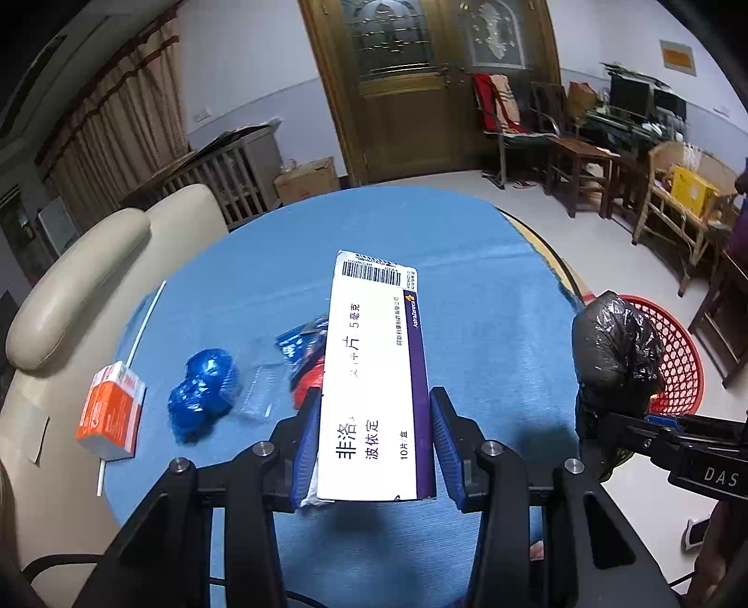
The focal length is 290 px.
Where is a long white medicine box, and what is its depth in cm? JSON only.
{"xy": [374, 374], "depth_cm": 11.8}
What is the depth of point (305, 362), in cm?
29.6
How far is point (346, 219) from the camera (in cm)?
59.9
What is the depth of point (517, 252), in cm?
40.0
